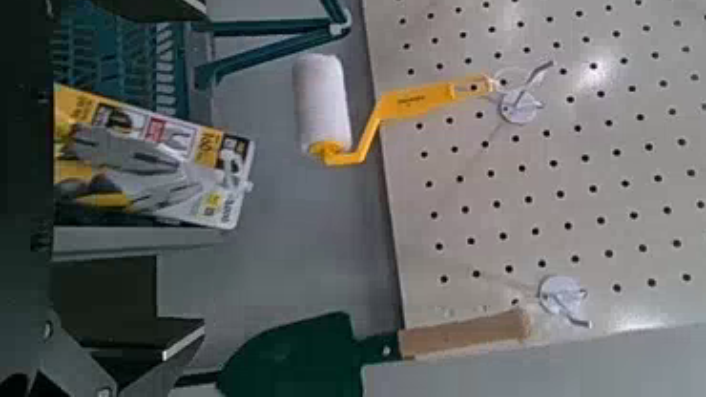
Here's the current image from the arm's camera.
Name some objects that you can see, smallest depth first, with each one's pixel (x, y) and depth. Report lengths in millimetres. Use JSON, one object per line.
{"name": "pliers set package", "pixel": [113, 155], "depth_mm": 259}
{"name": "yellow paint roller", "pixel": [321, 107], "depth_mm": 316}
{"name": "teal plastic basket", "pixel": [96, 50], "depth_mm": 323}
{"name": "white pegboard hook", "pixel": [563, 296], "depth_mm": 353}
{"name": "white pegboard hook", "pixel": [518, 105], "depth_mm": 391}

